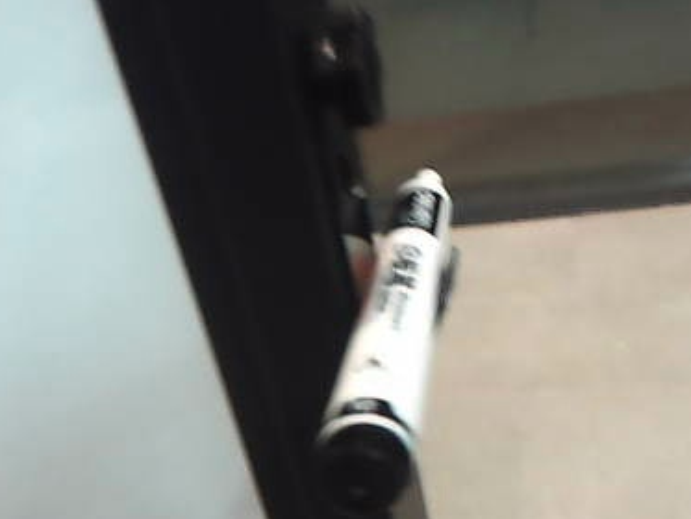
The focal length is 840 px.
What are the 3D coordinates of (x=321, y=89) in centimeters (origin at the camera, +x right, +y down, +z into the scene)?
(-0.4, -3.0, 15.2)

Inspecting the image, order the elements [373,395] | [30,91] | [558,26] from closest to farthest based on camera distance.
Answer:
[373,395] → [30,91] → [558,26]

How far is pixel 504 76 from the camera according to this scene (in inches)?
69.86

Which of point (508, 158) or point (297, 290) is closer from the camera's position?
point (297, 290)

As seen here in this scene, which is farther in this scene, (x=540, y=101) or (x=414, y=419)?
(x=540, y=101)

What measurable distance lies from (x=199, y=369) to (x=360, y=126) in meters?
0.075

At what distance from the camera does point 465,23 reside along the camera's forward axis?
1.723m

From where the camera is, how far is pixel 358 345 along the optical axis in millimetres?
149

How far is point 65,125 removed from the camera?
0.173m

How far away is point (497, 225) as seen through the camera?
1.969 meters

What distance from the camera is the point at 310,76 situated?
0.490 ft

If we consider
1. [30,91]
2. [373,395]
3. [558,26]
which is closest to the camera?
[373,395]

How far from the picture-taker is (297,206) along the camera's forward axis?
15.6cm

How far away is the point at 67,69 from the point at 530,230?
1.809m

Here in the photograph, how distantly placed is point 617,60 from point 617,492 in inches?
36.47

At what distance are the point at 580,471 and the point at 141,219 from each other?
3.881 feet

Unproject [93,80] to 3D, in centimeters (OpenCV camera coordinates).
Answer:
(-4.9, -3.5, 16.8)

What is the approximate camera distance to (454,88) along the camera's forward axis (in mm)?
1805

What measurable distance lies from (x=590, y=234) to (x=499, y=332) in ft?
1.354

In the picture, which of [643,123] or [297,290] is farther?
[643,123]

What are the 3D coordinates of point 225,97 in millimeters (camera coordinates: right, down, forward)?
(-21, -28, 147)

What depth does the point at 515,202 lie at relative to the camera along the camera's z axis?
6.328 ft

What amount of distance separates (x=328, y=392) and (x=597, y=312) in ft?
4.887
